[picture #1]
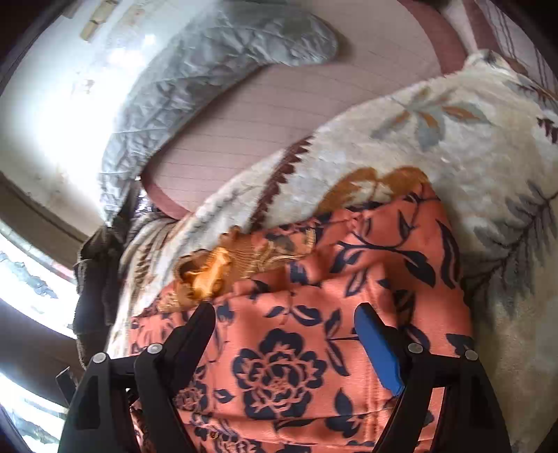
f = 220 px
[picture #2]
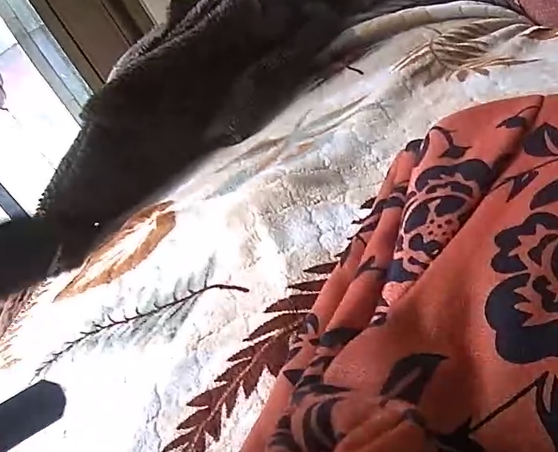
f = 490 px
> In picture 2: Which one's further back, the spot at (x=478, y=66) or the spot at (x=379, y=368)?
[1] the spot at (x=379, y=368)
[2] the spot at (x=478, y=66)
2
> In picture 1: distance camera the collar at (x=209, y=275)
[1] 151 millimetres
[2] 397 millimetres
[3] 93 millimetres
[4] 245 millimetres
4
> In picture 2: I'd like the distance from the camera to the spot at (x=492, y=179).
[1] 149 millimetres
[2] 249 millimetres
1
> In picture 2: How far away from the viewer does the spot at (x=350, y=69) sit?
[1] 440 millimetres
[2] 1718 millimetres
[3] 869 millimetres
1
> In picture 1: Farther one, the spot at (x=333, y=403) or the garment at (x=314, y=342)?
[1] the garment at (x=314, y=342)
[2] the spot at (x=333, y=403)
1
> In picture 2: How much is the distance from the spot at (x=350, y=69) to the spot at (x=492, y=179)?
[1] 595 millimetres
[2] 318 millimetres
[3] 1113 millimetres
2
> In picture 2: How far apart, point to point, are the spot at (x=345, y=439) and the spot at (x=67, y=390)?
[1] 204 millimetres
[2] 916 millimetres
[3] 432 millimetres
1
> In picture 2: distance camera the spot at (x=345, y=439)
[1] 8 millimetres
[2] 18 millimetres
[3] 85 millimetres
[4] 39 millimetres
3
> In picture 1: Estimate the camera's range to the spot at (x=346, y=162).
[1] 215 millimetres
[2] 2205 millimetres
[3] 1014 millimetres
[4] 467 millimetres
1
